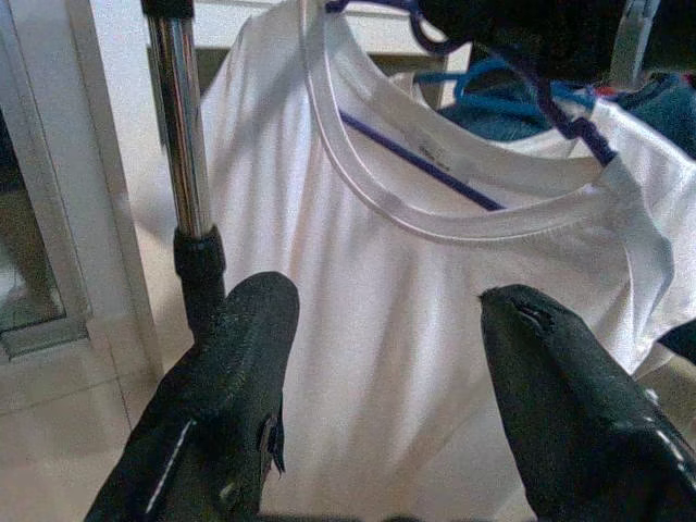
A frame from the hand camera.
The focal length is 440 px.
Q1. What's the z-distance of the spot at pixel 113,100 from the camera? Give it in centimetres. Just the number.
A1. 64.2

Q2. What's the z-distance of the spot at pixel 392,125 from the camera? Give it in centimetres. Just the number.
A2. 35.1

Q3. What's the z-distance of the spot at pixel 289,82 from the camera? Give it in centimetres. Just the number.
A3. 35.3

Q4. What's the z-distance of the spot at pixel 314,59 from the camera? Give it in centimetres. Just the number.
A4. 34.0

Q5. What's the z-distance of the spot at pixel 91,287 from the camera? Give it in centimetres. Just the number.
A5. 93.3

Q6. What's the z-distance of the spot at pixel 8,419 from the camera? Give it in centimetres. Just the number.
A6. 91.0

